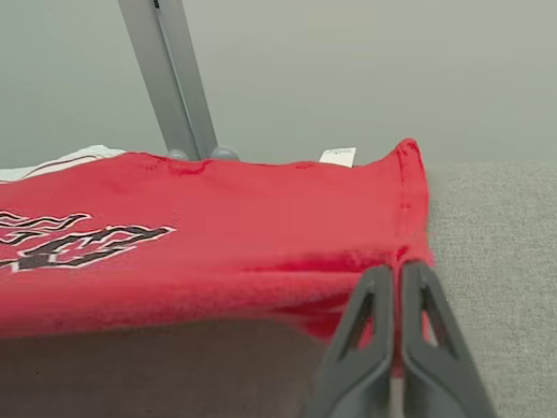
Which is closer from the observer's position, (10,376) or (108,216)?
(10,376)

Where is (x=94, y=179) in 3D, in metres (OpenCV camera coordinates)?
(-0.119, -0.018, 0.380)

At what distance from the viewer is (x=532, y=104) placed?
0.657 m

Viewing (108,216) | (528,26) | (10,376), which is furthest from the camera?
(528,26)

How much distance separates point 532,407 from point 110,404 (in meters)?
0.175

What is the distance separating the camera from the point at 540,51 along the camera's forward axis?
62.1 centimetres

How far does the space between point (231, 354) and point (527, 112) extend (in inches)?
22.83

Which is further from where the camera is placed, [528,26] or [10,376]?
[528,26]

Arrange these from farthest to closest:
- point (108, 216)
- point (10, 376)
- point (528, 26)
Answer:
point (528, 26), point (108, 216), point (10, 376)

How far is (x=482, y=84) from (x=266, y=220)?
0.492 meters

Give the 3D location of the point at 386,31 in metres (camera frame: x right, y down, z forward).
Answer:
(0.134, -0.217, 0.650)

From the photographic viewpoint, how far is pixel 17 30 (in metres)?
0.745

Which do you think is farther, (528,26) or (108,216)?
(528,26)

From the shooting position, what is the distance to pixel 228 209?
297 mm

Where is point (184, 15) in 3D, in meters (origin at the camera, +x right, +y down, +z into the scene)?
(-0.112, -0.235, 0.692)

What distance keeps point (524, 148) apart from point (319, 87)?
0.292m

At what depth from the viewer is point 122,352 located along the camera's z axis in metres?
0.256

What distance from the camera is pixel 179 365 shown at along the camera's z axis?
245 mm

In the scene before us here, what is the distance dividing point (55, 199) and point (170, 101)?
425 mm

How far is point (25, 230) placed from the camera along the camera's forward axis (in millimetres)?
323

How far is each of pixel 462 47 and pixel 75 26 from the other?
1.588ft

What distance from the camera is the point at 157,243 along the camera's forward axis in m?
0.267

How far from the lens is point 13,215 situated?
0.346m
